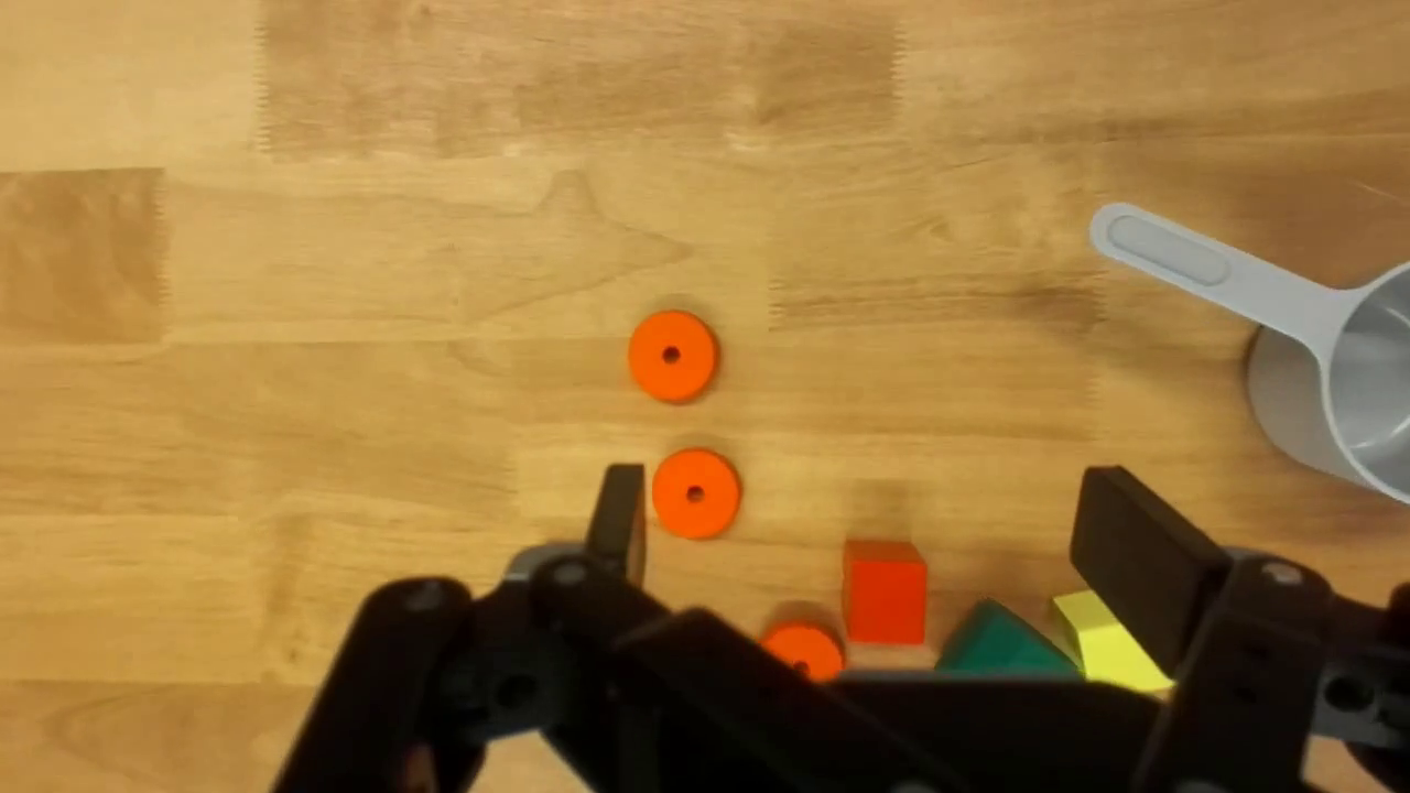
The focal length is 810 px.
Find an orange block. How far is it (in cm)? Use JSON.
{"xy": [884, 565], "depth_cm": 30.7}
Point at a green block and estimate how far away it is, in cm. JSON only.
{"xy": [996, 648], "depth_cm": 30.4}
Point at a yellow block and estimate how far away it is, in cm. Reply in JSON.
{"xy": [1114, 662], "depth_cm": 30.6}
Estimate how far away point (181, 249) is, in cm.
35.6
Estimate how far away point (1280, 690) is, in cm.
8.5
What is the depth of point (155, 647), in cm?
36.7
